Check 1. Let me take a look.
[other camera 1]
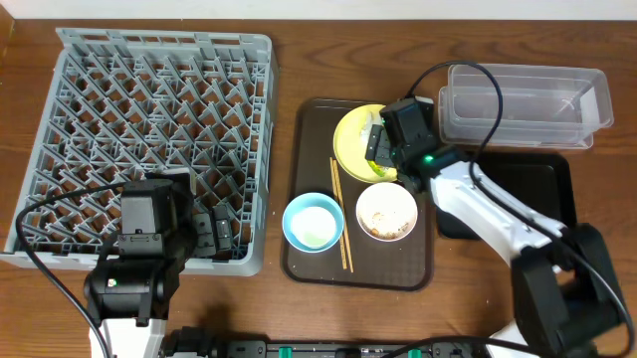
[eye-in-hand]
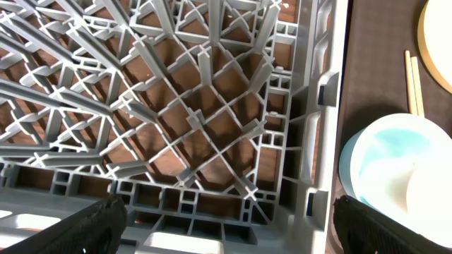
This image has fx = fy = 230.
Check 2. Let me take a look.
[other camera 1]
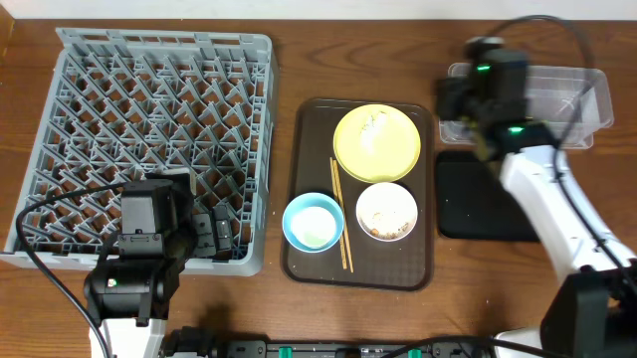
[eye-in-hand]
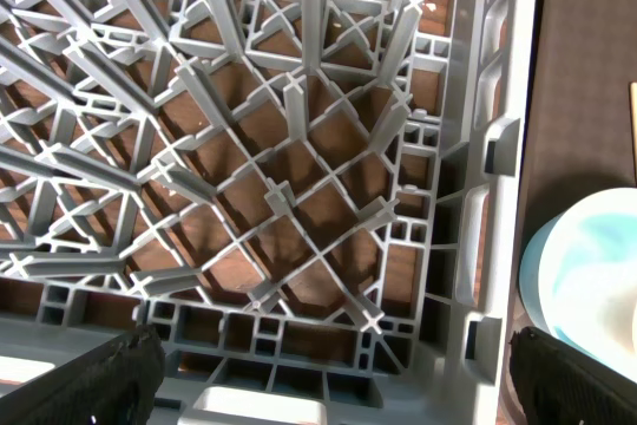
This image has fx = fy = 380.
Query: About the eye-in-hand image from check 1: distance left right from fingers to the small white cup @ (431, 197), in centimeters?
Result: 16.3 right
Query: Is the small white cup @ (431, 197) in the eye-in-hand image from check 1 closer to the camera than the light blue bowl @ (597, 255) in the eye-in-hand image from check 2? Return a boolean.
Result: True
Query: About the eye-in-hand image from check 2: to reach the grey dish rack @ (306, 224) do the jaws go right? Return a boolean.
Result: False
